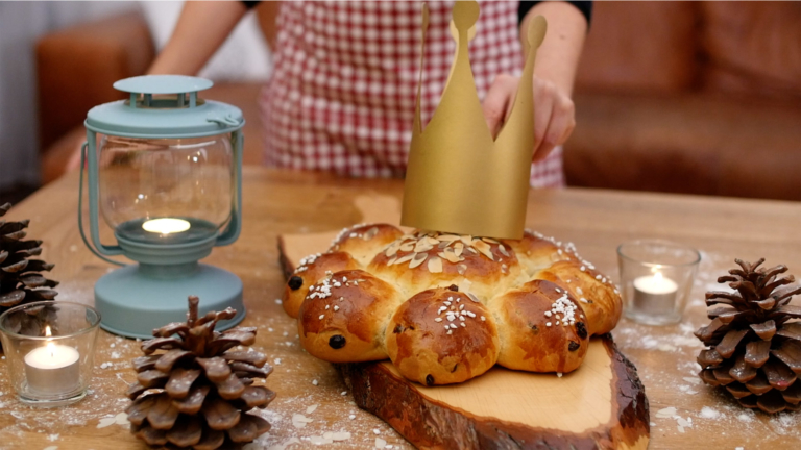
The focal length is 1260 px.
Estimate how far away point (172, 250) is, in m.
1.05
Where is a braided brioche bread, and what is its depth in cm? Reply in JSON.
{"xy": [448, 302], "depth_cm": 94.1}
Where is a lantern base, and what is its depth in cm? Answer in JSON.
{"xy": [164, 298], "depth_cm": 104.8}
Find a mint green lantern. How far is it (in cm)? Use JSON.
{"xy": [164, 200], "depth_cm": 105.6}
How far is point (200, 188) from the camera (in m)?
1.06
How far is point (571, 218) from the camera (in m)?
1.37
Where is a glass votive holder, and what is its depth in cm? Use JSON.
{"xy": [656, 279], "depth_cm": 112.0}
